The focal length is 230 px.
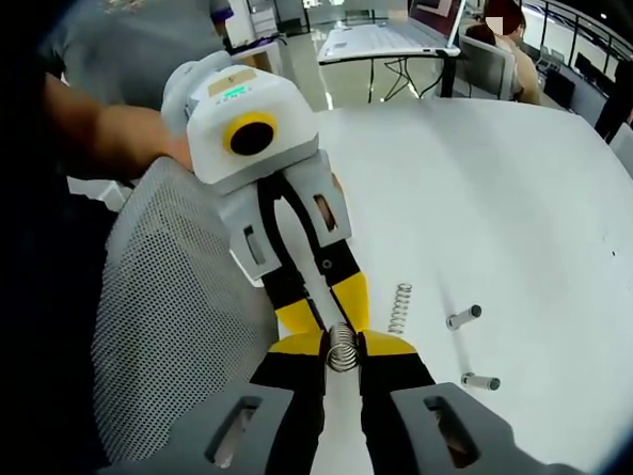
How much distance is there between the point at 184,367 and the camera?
6.01 inches

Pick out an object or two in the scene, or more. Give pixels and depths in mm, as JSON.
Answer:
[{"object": "loose spring", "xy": [400, 307], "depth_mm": 215}]

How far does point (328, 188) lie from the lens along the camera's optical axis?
0.463ft

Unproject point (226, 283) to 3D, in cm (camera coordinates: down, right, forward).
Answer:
(4.9, -9.8, 22.8)

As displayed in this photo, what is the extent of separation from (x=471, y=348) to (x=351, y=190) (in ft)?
0.83

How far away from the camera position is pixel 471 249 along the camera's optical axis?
0.23 m

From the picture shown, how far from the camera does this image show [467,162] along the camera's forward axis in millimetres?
294

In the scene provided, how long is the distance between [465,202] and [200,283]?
0.34 metres

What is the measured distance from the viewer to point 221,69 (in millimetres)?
97

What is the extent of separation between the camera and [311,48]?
2011mm

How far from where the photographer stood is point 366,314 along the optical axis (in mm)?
129

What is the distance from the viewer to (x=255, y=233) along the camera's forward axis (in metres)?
0.14

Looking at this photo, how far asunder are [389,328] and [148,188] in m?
0.27

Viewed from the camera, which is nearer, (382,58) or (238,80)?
(238,80)

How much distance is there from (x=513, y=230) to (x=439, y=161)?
0.16 m

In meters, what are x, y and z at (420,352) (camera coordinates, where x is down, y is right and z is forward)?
(0.115, 0.100, 0.186)

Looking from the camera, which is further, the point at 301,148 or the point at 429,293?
the point at 429,293

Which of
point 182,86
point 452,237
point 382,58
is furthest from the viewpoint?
point 382,58
